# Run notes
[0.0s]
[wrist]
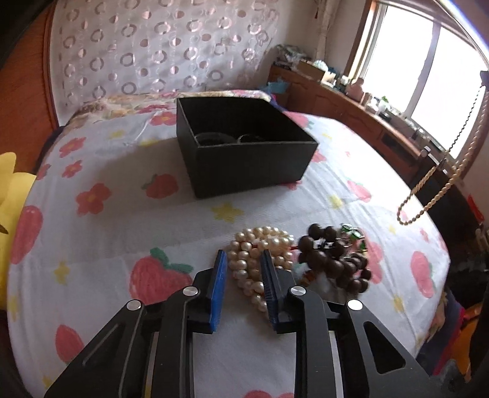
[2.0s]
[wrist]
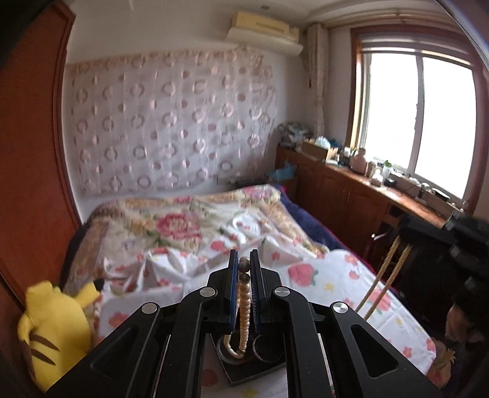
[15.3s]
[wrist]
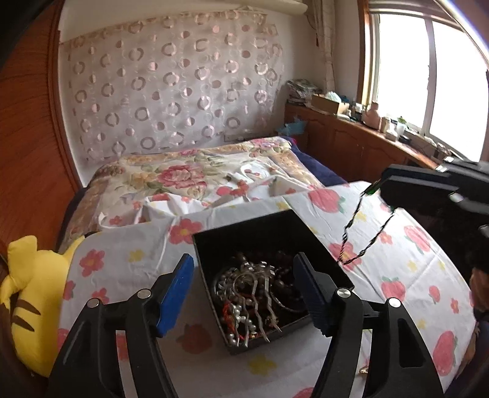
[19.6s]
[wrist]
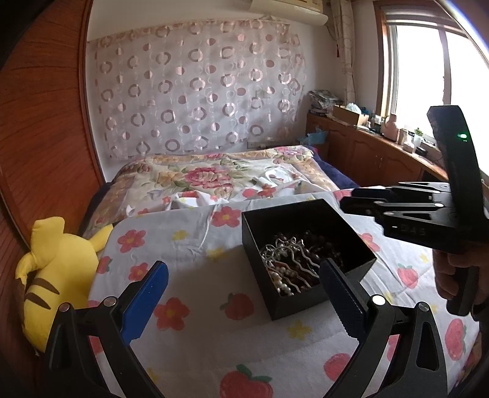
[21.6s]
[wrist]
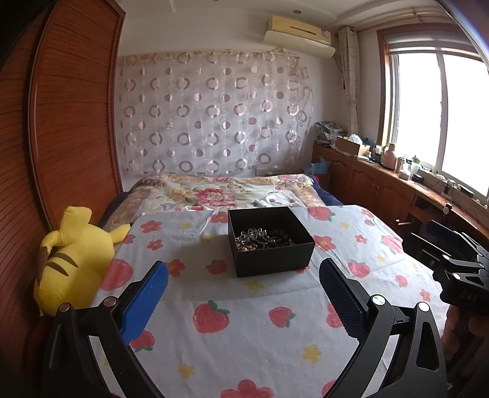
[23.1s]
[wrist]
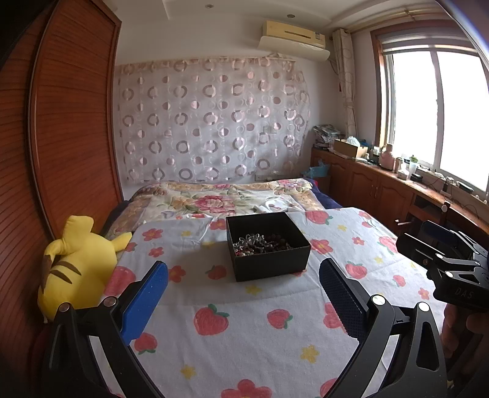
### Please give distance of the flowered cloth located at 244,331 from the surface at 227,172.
Around 207.8 cm

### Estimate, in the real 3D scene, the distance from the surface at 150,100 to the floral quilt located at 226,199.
Around 149.2 cm

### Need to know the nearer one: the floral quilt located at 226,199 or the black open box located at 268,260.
The black open box

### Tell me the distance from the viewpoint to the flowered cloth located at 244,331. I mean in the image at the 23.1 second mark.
Around 21.3 cm

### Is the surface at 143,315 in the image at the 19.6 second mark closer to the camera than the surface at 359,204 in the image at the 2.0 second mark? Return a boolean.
True

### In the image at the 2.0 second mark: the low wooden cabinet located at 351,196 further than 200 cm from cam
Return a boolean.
False

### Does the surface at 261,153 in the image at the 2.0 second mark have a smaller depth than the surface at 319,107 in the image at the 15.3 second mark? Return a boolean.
False

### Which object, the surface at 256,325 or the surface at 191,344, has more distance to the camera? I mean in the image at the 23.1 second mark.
The surface at 256,325

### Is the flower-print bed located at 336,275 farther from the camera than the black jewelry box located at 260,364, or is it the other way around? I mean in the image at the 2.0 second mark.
The flower-print bed

